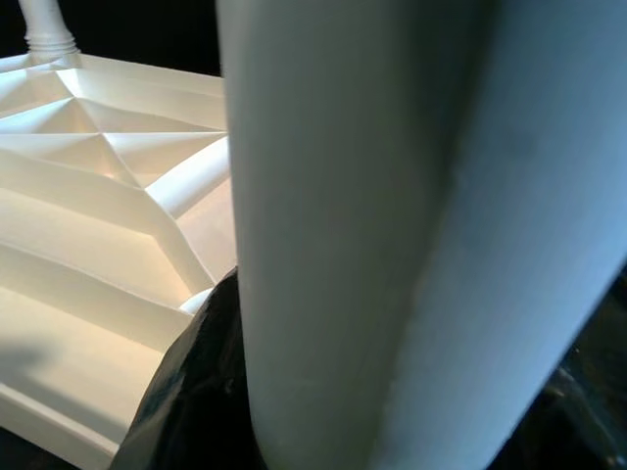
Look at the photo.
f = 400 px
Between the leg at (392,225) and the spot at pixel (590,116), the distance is 2.3 cm.
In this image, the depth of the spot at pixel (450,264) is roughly 4.8 cm.
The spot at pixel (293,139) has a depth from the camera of 4.5 cm.
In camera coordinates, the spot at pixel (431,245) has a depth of 4.7 cm.
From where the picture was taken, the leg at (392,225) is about 4.7 cm away.
